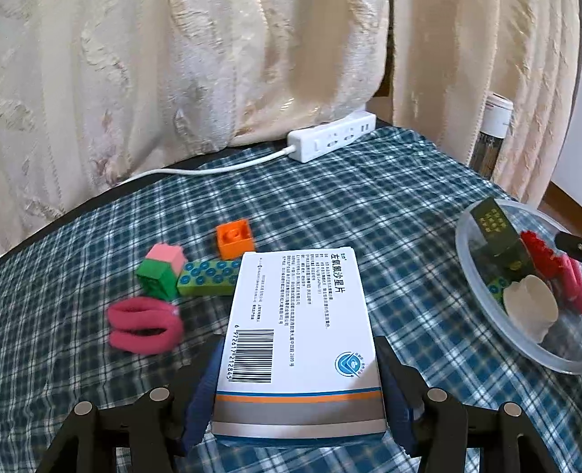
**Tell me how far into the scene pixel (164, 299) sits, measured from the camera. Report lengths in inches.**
~9.1 inches

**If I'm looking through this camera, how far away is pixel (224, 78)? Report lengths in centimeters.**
~32.1 centimeters

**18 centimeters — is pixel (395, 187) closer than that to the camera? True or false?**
false

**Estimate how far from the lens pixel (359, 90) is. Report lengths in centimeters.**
~36.1 centimeters

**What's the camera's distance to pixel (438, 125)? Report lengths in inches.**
~20.2 inches

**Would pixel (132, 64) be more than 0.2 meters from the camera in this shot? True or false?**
true

